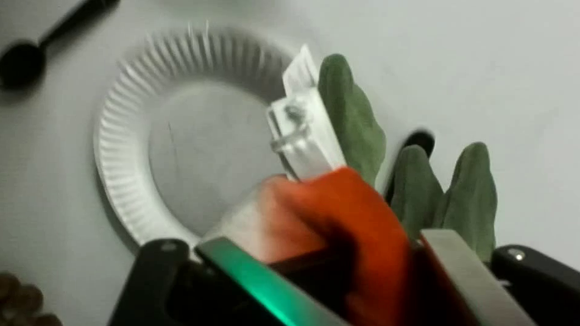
What's the length of the vector from the paper plate at pixel (209, 139) to point (563, 189)? Measure in cm. A rough figure will do. 27cm.
Guess how far point (203, 155) is from the lens. Measure in cm. A rough figure will do. 38cm.
How much distance separates the camera from the paper plate at pixel (209, 139)? Measure in cm. A rough figure will do. 38cm.
Work out how far point (38, 194) is from the camera's viewpoint. Measure in cm. A rough figure will do. 46cm.
How far off is point (125, 197) from whoever took this picture? Measure in cm. A rough figure will do. 40cm.
Judge whether point (31, 166) lies more than 21cm away from the camera. Yep.
